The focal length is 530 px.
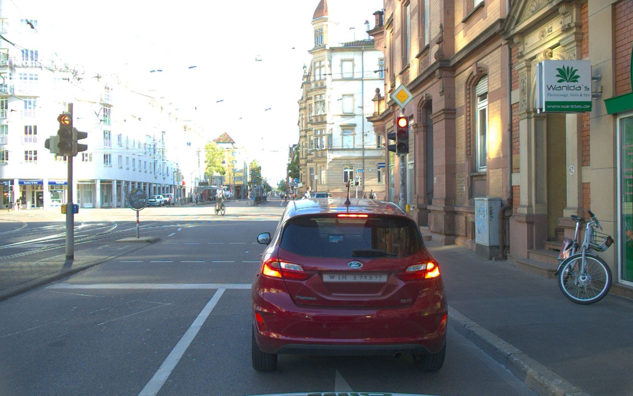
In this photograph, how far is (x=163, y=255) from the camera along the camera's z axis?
43.5 ft

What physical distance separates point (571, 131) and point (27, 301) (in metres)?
8.65

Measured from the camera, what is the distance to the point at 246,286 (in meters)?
8.84

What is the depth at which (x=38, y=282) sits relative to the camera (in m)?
8.64

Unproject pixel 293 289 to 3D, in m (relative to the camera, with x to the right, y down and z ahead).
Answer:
(-0.22, 0.71, 4.19)

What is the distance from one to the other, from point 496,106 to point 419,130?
18.5 ft

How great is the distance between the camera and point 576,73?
25.0ft

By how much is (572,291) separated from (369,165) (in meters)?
55.7

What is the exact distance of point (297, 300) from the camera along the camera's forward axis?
13.7 ft

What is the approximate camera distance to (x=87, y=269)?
418 inches

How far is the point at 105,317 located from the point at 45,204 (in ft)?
205

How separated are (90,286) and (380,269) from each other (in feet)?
20.6

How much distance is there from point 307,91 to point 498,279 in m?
70.7

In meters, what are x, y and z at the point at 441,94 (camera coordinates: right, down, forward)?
(3.35, -2.67, 14.91)

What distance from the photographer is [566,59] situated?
8941 millimetres

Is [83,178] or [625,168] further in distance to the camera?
[83,178]

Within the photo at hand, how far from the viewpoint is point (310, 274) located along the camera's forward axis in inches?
166

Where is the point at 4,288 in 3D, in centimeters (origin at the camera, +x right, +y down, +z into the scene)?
(-483, 136, 809)

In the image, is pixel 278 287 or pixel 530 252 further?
pixel 530 252

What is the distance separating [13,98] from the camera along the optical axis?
2399 inches

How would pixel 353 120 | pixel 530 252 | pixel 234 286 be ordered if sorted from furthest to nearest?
pixel 353 120 > pixel 530 252 > pixel 234 286

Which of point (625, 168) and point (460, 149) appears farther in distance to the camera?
point (460, 149)

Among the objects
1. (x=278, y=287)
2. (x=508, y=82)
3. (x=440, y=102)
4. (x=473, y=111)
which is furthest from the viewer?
(x=440, y=102)
